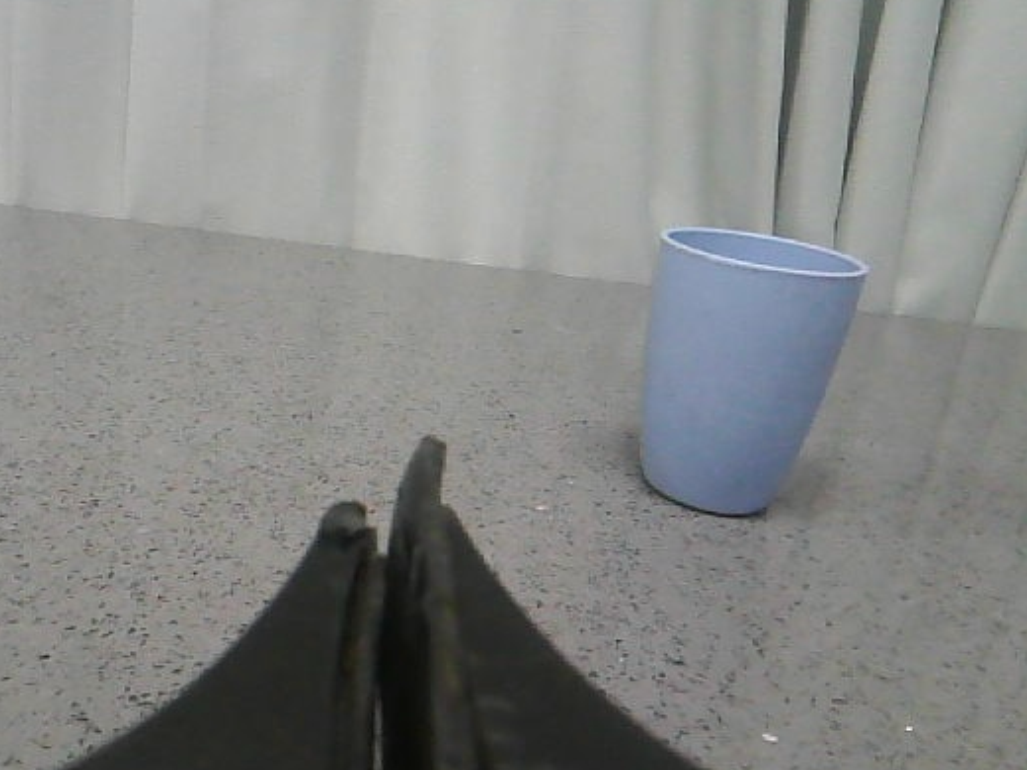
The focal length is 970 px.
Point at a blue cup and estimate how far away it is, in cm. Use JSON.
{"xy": [747, 370], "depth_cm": 36.5}
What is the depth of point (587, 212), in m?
0.786
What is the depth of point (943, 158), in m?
0.770
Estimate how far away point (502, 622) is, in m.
0.090
